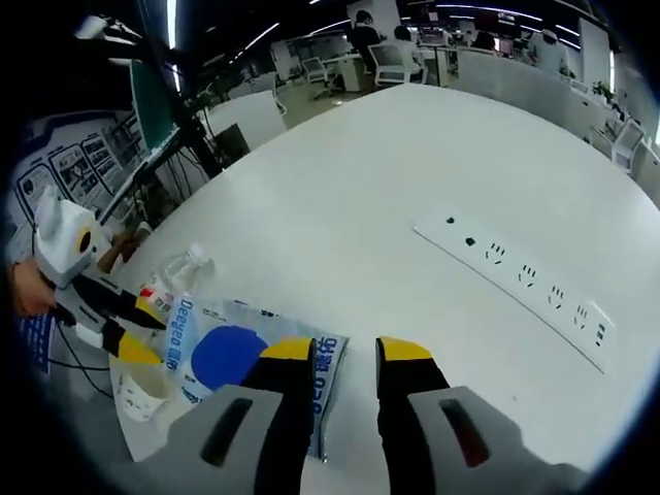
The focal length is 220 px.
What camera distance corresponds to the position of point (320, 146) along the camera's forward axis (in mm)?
399

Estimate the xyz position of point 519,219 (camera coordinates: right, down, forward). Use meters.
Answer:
(0.208, -0.024, 0.192)

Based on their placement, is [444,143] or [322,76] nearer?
[444,143]

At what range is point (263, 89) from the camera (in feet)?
6.890

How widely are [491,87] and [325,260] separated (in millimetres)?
822

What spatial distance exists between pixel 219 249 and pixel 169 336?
0.146 meters

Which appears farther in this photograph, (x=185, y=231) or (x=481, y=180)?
(x=185, y=231)

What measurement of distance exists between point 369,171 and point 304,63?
443.5 cm

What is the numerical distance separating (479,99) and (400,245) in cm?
62.1

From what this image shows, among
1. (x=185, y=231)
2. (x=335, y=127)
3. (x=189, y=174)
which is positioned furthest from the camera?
(x=189, y=174)

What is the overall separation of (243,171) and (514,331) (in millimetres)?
513

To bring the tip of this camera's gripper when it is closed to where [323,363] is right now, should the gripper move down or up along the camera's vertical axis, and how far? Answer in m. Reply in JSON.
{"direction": "down", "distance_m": 0.034}

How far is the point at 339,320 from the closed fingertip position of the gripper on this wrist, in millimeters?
54

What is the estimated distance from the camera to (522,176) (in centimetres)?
23.0

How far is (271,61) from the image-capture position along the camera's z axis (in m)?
3.542

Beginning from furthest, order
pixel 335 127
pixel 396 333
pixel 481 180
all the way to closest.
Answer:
pixel 335 127 → pixel 481 180 → pixel 396 333

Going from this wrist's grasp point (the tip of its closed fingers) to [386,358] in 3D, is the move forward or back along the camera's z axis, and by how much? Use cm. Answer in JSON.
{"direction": "back", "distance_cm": 4.4}

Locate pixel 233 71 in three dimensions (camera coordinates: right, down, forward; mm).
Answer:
(-2390, -3735, 3295)

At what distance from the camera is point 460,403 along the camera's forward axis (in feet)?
0.150

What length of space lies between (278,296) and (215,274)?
110 mm

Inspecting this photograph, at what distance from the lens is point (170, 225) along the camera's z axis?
0.380 meters

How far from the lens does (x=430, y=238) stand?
0.683 feet

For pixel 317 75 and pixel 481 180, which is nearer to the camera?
pixel 481 180

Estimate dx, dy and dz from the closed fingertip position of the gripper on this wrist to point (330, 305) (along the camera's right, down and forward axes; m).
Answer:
(-0.021, 0.003, 0.061)

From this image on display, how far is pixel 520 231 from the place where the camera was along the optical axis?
0.182m

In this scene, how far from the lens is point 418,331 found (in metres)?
0.156

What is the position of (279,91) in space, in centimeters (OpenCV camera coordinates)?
(-136.8, -331.9, 389.9)
